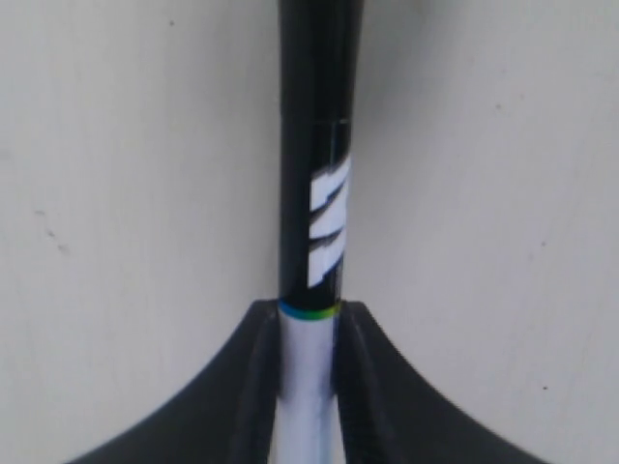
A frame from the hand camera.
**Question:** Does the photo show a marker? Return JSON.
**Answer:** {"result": true}

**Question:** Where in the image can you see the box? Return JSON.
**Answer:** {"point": null}

